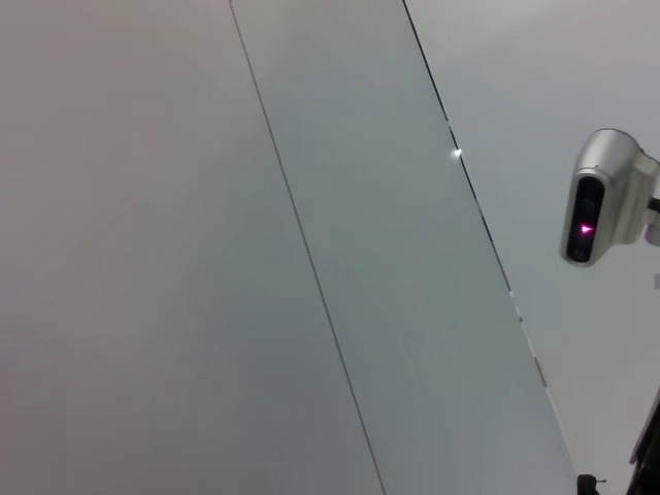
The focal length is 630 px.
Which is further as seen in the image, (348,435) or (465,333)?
(465,333)

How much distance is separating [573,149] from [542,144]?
41 mm

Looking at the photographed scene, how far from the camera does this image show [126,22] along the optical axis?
54.8 cm

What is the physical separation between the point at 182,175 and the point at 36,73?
0.436ft

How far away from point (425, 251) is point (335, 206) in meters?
0.17

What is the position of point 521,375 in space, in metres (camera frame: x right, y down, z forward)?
(0.276, 0.176, 0.881)

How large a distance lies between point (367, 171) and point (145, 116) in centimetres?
29.6

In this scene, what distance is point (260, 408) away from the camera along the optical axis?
0.53 m

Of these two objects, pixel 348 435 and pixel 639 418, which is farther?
pixel 639 418

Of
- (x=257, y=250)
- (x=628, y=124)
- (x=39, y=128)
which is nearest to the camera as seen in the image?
(x=39, y=128)

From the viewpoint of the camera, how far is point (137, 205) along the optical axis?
1.636 feet

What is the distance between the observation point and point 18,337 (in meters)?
0.40

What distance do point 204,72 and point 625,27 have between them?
1.702ft

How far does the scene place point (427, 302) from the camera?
760mm

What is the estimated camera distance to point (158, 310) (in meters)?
0.48

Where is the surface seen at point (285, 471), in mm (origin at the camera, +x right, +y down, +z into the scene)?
(-32, 186, 528)

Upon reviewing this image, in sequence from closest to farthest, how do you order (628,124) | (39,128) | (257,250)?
1. (39,128)
2. (257,250)
3. (628,124)

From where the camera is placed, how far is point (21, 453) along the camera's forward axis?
38.5 centimetres

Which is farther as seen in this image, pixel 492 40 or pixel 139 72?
pixel 492 40

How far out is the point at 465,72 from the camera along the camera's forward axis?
905mm

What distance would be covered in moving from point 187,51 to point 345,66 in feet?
0.81

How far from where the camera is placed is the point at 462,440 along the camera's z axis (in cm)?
72.7

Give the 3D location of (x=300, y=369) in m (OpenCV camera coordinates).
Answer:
(-0.021, 0.110, 0.575)
